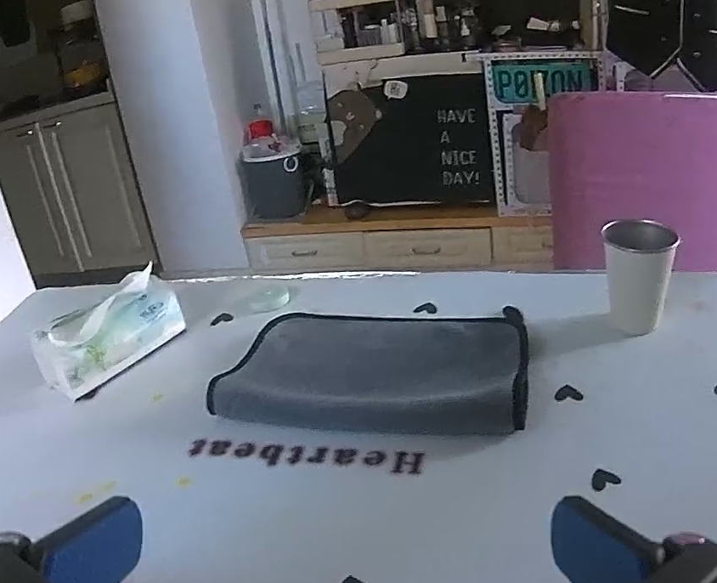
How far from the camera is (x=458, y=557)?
0.416m

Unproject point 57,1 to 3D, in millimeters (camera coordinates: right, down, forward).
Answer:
(-1350, -1347, 2426)

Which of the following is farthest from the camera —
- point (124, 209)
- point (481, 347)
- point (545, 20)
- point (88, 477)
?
point (124, 209)

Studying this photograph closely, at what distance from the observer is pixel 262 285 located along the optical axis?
85.2 centimetres

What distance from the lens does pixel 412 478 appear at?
1.621 ft

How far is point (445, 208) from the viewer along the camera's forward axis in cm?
237.1

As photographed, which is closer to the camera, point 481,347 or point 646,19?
point 481,347

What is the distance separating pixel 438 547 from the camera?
42.6 centimetres

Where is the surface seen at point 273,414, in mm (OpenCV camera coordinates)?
(-79, 114, 577)

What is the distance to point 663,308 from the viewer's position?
660 millimetres

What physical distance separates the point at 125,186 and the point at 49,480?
223.5 cm

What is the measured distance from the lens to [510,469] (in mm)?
486

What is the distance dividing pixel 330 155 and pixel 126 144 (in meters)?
0.864

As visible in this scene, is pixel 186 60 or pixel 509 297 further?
pixel 186 60

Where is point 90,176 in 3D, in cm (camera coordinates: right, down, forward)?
(-117.3, -52.3, 258.1)

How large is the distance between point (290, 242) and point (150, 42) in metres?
0.979

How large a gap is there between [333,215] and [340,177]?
0.159 metres

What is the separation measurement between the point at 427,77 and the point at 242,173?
0.852 metres

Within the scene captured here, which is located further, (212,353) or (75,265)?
(75,265)

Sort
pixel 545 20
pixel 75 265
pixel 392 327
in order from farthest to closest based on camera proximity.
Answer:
1. pixel 75 265
2. pixel 545 20
3. pixel 392 327

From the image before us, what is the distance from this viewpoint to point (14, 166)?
2.636m

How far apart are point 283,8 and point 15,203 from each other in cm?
156.6

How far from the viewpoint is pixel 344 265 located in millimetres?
2483
